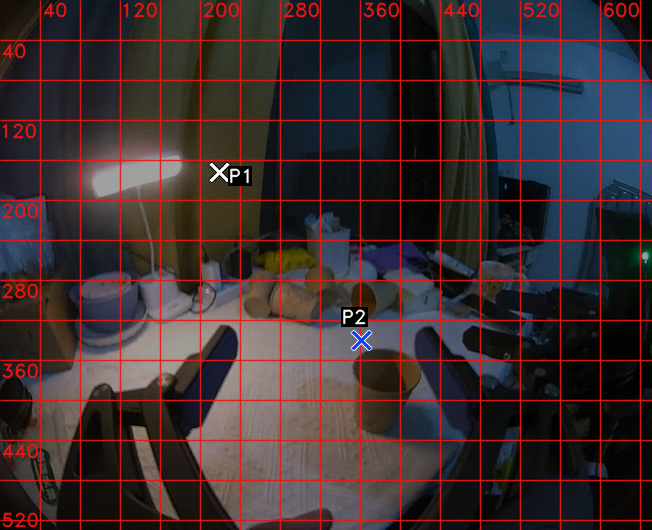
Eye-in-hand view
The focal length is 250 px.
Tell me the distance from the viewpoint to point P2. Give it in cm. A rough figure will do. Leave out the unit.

42

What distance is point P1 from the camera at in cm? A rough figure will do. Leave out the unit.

50

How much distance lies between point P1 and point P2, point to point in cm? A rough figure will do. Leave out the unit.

46

